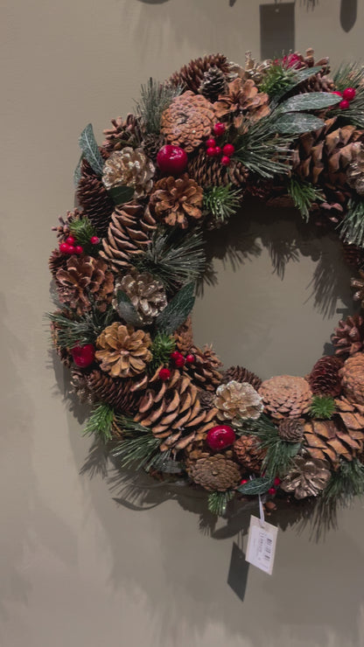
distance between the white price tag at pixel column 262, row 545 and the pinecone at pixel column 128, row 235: 33 cm.
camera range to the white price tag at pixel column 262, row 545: 53 cm.
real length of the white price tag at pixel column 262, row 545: 5 cm.
